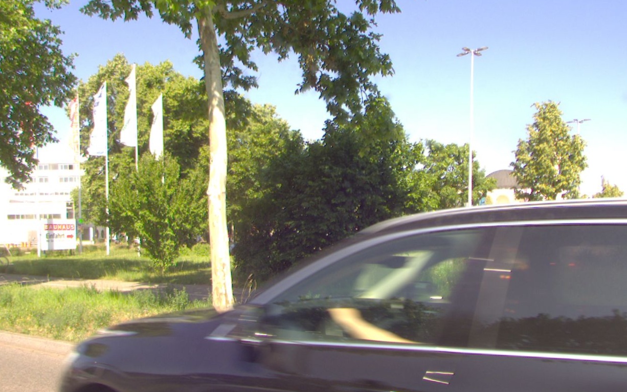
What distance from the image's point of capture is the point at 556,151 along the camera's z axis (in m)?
19.5

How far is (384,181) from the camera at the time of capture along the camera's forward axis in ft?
50.7

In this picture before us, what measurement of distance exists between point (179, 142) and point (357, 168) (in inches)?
1609

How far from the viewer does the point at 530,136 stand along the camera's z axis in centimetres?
1997

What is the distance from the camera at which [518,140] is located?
66.3 feet

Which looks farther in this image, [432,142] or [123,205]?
[432,142]

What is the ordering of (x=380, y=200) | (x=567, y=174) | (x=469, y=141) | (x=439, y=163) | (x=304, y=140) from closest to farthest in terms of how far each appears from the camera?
(x=380, y=200) < (x=304, y=140) < (x=567, y=174) < (x=469, y=141) < (x=439, y=163)

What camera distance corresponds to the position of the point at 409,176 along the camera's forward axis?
16.0 metres

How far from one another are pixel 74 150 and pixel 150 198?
73.0 ft

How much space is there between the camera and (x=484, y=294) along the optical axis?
6.68 feet

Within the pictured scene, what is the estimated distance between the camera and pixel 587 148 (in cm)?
1953

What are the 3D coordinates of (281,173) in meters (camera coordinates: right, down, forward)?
(-0.99, -0.68, 15.99)

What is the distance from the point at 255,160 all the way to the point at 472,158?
1746cm

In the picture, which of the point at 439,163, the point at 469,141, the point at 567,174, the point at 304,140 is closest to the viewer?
the point at 304,140

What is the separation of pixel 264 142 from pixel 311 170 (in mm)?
12645

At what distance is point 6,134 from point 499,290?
20.4 metres

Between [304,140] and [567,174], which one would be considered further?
[567,174]

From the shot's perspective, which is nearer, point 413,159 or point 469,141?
point 413,159

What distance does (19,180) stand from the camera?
714 inches

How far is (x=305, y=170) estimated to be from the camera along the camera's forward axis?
14396mm

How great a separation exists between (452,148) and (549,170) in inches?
662

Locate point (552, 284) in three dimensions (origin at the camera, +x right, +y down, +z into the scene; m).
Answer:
(0.79, 0.28, 1.64)

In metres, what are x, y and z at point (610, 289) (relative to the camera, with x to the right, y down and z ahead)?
(0.93, 0.28, 1.56)
